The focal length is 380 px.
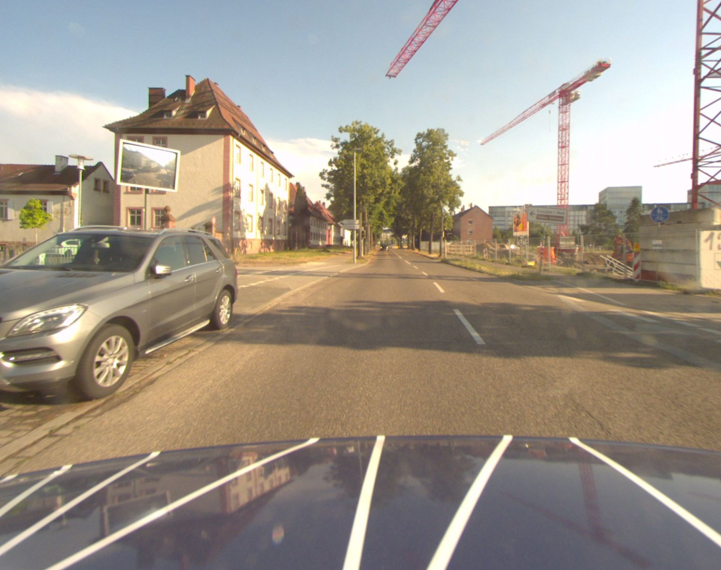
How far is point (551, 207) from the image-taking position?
1596 cm

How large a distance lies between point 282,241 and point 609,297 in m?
46.9

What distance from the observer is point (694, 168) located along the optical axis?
14.8 meters

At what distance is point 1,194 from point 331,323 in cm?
4414

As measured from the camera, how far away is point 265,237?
45706 mm

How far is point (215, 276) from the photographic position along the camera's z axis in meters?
6.56

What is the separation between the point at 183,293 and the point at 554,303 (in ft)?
29.6

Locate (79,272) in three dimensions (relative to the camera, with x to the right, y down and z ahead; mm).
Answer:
(-4044, -212, 5683)

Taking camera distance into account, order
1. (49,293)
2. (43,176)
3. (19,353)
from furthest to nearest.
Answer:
(43,176)
(49,293)
(19,353)

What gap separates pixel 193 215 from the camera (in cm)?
3523

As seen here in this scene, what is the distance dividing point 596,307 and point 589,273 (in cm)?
934

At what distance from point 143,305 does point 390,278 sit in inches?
506

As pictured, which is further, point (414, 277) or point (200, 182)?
point (200, 182)

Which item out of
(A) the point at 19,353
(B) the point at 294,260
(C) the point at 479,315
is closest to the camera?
(A) the point at 19,353

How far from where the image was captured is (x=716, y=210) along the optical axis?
40.9 ft

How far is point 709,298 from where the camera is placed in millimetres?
10497

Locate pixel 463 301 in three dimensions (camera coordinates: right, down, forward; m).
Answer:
(2.83, 0.44, 10.20)

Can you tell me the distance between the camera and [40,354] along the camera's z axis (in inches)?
134

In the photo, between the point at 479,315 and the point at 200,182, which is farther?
the point at 200,182

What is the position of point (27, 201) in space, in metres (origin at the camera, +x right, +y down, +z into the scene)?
(-30.82, -7.93, 36.08)

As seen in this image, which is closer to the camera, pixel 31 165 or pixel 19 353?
pixel 19 353

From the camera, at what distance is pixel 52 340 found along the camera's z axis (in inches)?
141

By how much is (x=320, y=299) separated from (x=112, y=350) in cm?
734
